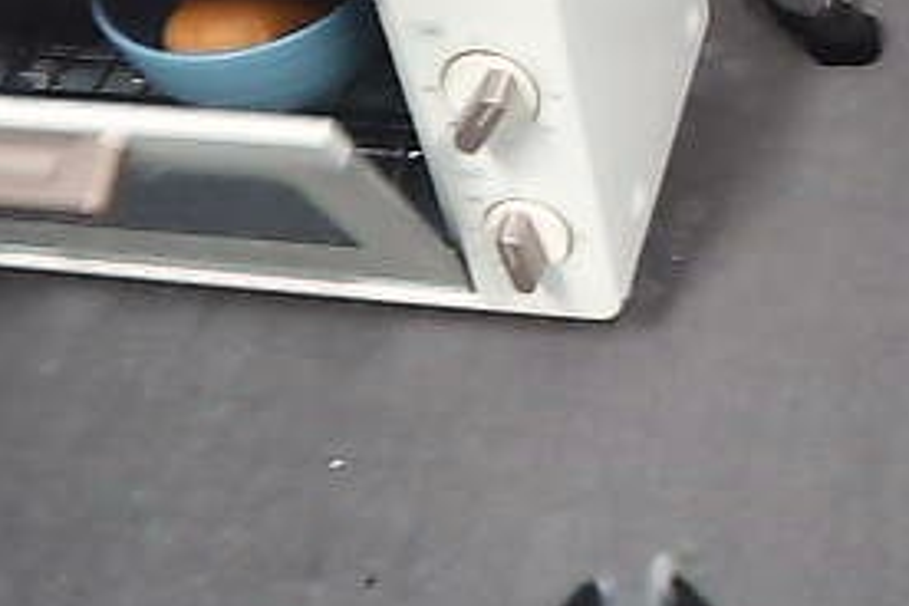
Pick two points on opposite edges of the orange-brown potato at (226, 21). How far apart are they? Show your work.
True size ≈ 5.7 cm
Opposite edges: (166, 21), (314, 21)
Size in pixels = 314 − 166 = 148 px
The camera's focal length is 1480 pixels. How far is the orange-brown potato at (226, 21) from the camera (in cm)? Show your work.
Distance = focal length × true size ÷ size in pixels = 1480 × 5.7 ÷ 148 = 57.0 cm
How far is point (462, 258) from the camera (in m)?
0.626
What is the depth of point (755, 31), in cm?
78.3
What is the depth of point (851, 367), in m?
0.632
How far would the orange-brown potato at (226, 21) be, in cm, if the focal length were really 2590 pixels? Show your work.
Distance = focal length × true size ÷ size in pixels = 2590 × 5.7 ÷ 148 = 99.8 cm
